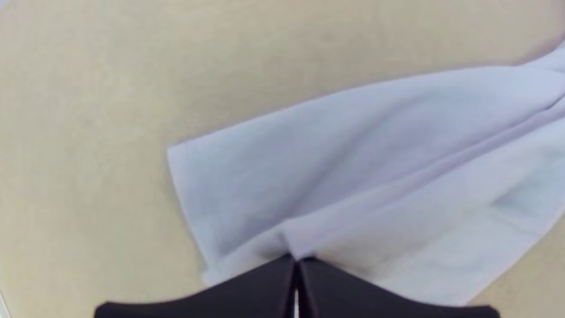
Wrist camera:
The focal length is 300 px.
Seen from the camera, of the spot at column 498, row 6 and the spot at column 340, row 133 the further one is the spot at column 498, row 6.
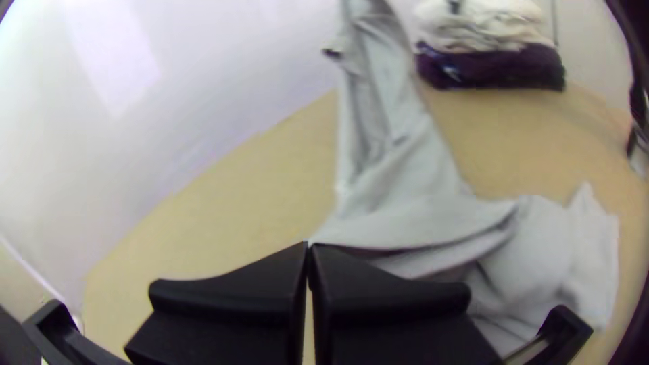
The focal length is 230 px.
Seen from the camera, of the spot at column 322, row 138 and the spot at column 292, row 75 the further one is the spot at column 292, row 75.
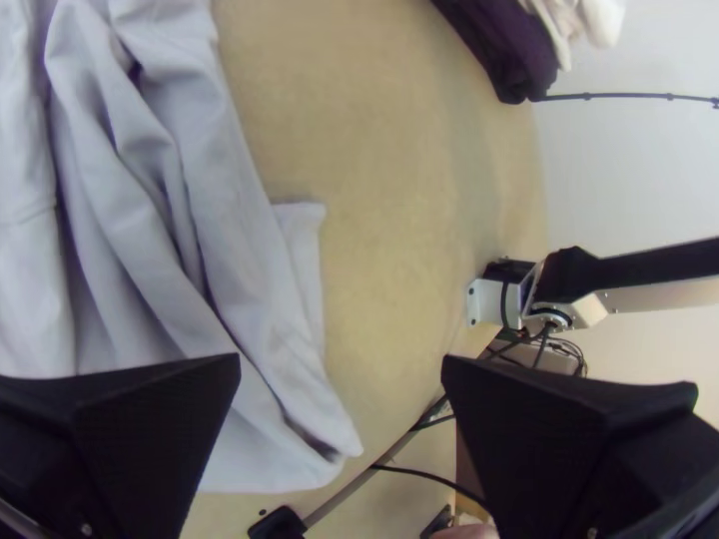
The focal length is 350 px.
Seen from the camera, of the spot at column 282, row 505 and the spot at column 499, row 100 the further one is the spot at column 499, row 100.
